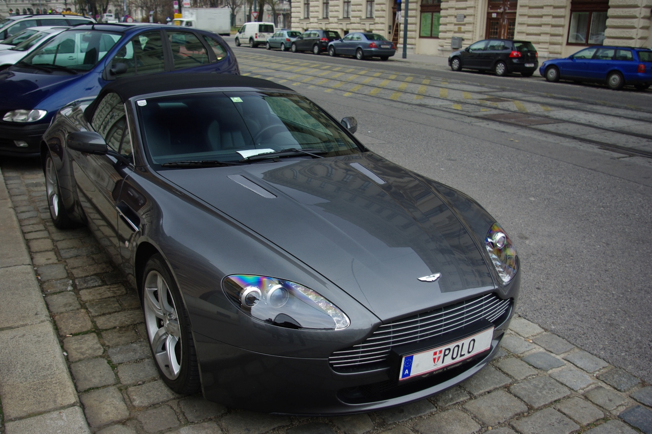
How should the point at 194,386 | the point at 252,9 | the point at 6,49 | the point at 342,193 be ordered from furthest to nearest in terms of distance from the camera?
the point at 252,9 > the point at 6,49 > the point at 342,193 > the point at 194,386

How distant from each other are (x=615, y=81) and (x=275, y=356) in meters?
20.0

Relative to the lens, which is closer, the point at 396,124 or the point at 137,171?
the point at 137,171

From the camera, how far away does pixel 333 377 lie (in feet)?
7.65

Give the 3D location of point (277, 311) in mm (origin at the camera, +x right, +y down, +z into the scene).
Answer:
(-196, 385, 2328)

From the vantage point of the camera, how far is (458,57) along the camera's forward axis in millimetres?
24953

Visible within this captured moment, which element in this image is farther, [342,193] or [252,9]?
[252,9]

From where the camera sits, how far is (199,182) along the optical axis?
125 inches

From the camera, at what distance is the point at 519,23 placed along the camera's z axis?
29.0 meters

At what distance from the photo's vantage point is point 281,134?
12.6 feet

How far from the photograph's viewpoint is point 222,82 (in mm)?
4117

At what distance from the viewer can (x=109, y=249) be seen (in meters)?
3.70

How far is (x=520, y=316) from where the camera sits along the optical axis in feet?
12.4

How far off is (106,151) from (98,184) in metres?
0.31

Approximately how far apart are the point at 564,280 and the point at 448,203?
1584 mm

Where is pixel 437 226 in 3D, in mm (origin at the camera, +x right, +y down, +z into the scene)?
(578, 50, 2977)

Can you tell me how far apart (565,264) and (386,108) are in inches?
337

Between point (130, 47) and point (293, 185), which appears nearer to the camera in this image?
point (293, 185)

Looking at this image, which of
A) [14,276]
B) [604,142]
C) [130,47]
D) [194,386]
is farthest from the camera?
[604,142]

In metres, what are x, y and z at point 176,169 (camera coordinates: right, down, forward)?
(-0.87, -0.28, 3.34)

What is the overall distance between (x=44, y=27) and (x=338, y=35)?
22771mm

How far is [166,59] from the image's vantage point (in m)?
8.00

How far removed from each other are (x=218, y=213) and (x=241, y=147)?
906 mm
